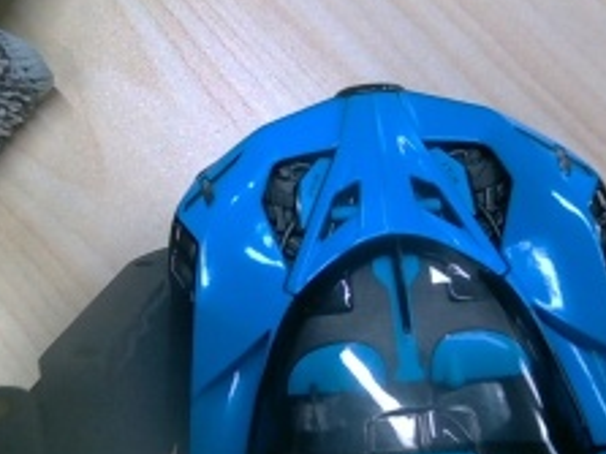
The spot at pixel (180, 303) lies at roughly 7.9 centimetres from the camera.
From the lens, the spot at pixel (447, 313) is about 6.9 centimetres away.
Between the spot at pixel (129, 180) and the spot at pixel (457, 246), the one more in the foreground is the spot at pixel (457, 246).
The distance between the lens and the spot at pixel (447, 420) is 6.4 centimetres.
